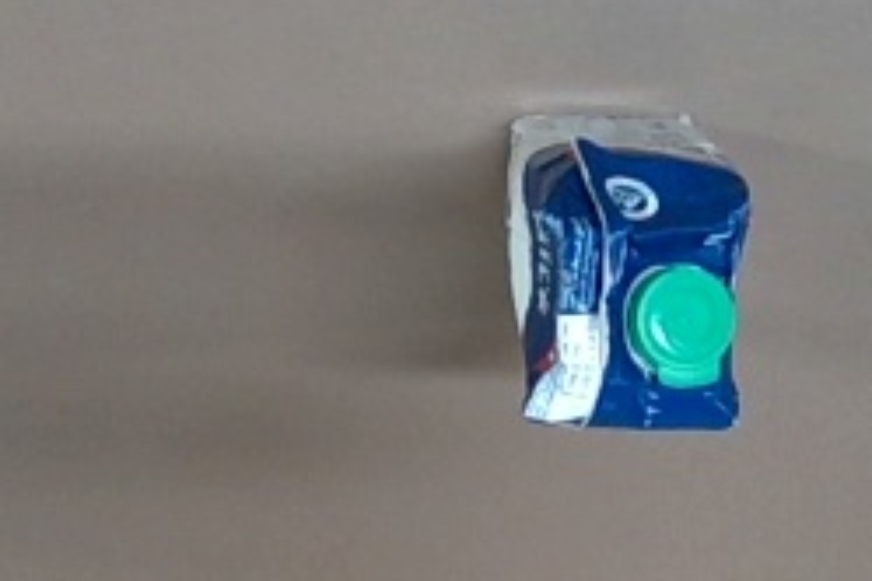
**teleop here, will the green cap at (x=677, y=302) fit between the pads at 4.5 centimetres open?
a: Yes
b: No**
a

**Need depth of the green cap at (x=677, y=302) from the camera.
a: 17.2 centimetres
b: 60.4 centimetres
c: 39.7 centimetres
d: 26.1 centimetres**
c

